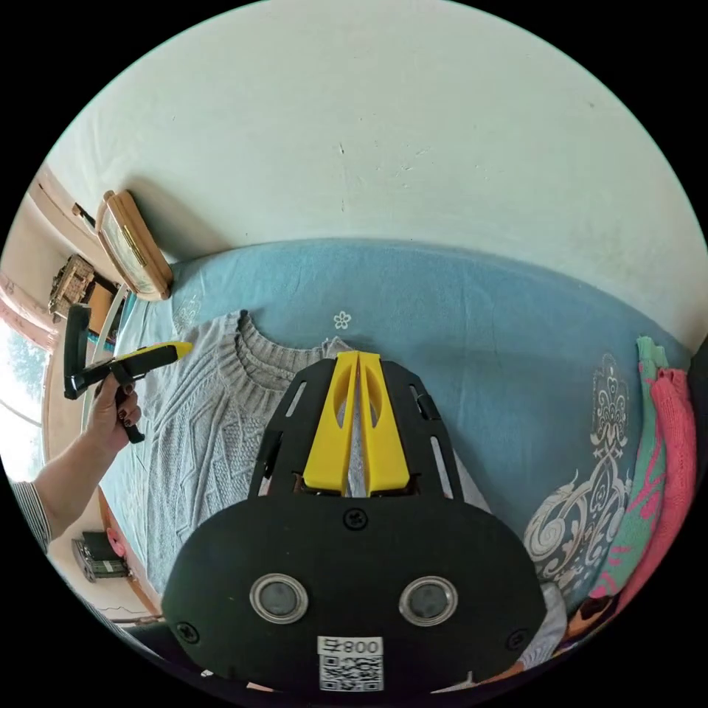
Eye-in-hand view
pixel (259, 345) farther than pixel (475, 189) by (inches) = 5.9
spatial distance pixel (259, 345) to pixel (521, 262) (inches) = 23.1
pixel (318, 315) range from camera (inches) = 15.3
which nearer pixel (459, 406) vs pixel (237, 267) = pixel (459, 406)
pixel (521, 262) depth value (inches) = 13.2
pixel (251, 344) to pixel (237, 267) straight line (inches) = 11.7
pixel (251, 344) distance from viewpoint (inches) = 15.9
